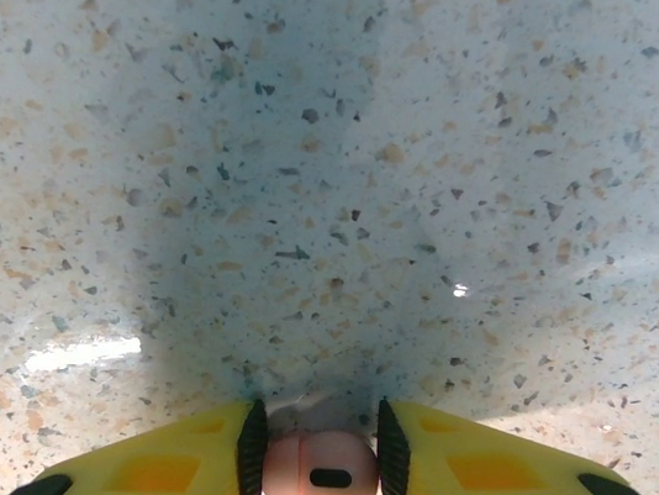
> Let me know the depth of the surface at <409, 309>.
about 9 centimeters
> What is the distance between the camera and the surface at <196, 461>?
about 7 centimeters
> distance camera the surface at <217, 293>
about 8 centimeters
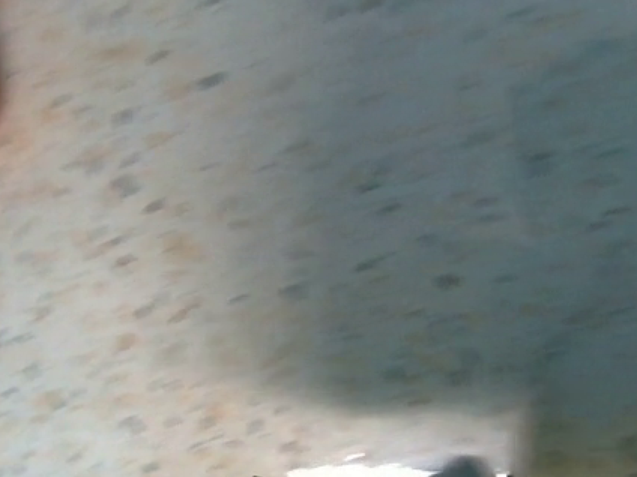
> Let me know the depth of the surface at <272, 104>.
about 10 centimeters
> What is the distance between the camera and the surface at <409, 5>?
about 9 centimeters
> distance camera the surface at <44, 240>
about 13 centimeters
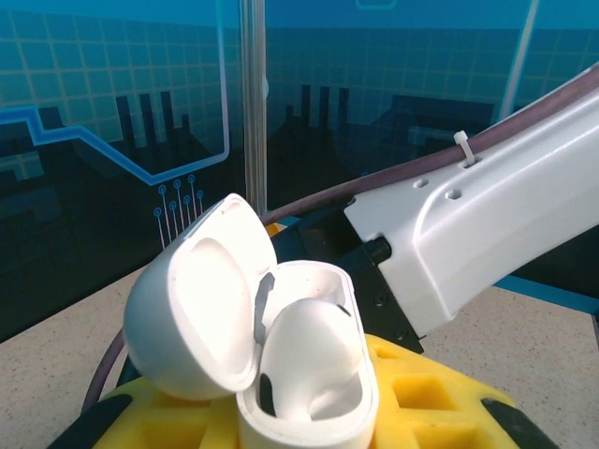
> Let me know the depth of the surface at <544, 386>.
about 44 centimeters
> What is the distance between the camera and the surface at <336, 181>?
about 80 centimeters
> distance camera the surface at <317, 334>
about 6 centimeters
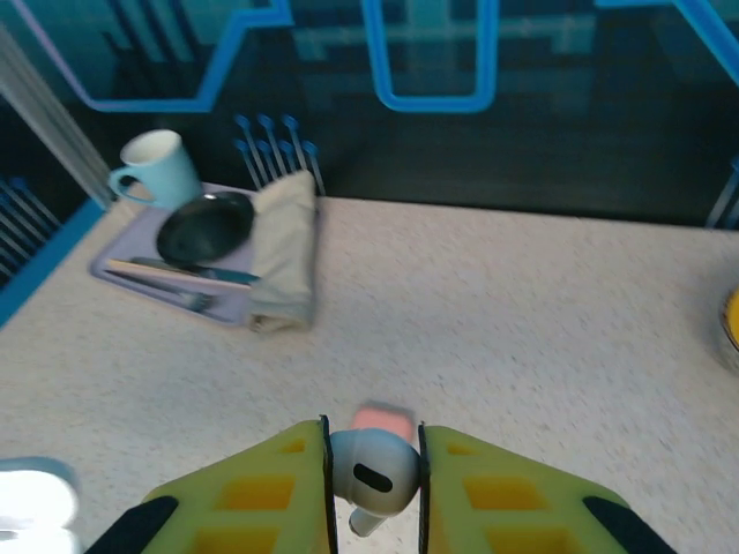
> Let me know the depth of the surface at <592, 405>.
about 42 centimeters
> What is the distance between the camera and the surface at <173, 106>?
about 64 centimeters
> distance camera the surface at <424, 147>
about 57 centimeters
